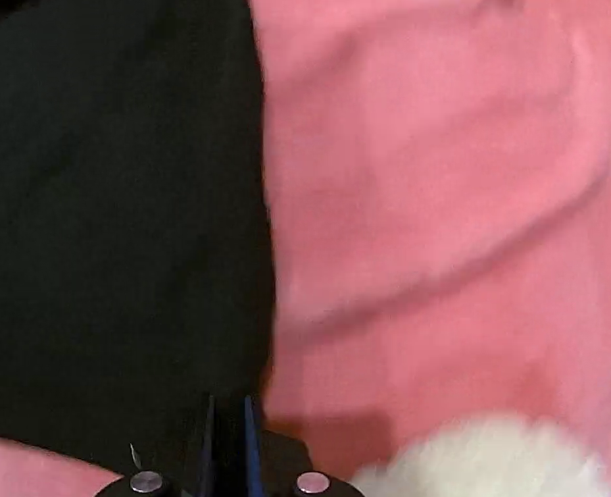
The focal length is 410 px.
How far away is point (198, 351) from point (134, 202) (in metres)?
0.073

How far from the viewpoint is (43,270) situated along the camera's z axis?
0.160 metres

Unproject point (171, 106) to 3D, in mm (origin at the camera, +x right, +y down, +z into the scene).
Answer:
(-61, -70, 181)

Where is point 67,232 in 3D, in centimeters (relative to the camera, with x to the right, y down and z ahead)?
(-10.8, -1.0, 16.5)

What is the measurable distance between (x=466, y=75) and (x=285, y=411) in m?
0.176

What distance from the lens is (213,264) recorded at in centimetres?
16.4

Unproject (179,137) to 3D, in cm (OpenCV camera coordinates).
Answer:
(-5.6, -5.2, 17.8)

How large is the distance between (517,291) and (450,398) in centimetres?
5.4

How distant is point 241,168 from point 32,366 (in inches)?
5.16

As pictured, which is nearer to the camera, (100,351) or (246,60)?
(100,351)

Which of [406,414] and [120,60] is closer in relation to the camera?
[406,414]

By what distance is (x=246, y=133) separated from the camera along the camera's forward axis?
179mm

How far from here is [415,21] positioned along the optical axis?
0.601 feet

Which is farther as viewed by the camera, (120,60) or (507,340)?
(120,60)

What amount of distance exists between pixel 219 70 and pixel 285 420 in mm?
165

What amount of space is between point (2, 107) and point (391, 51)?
0.212 meters

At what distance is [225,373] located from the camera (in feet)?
0.490

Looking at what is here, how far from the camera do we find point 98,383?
0.483 ft

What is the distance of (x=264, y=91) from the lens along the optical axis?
0.597 feet

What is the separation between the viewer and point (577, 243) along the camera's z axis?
0.552 ft

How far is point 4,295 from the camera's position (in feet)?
0.507
